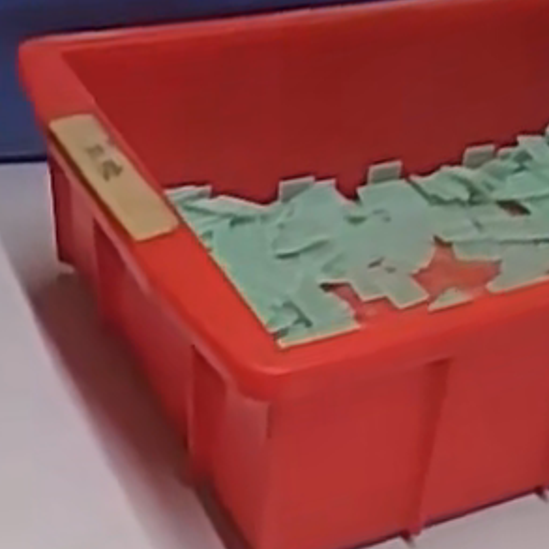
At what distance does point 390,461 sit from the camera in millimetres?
254

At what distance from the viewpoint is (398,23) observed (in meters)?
0.361

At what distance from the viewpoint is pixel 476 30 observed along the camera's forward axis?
0.369 metres

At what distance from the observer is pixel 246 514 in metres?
0.254

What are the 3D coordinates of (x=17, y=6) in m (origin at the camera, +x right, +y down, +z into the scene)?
(-0.065, -0.068, 0.354)

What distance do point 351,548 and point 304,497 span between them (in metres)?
0.028

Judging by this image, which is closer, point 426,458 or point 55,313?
point 426,458

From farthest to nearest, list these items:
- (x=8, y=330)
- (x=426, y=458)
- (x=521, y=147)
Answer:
(x=521, y=147) → (x=8, y=330) → (x=426, y=458)

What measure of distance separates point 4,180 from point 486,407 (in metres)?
0.185

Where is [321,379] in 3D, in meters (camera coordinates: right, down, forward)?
(0.008, 0.018, 0.227)

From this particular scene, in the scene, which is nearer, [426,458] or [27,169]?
[426,458]

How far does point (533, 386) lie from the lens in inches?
10.16

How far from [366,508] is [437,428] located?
0.080 feet

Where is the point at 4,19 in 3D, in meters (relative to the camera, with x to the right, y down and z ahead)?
(-0.069, -0.065, 0.354)

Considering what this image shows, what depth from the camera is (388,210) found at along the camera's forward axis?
14.51 inches

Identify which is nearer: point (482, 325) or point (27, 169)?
point (482, 325)

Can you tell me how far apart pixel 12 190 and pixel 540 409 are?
7.14 inches

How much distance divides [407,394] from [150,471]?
0.248 ft

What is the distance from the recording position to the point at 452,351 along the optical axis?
0.785 ft

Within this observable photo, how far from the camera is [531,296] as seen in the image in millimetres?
245

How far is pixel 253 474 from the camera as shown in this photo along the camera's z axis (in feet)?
0.807

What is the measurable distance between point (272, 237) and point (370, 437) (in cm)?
11.0

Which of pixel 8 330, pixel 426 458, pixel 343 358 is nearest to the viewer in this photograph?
pixel 343 358
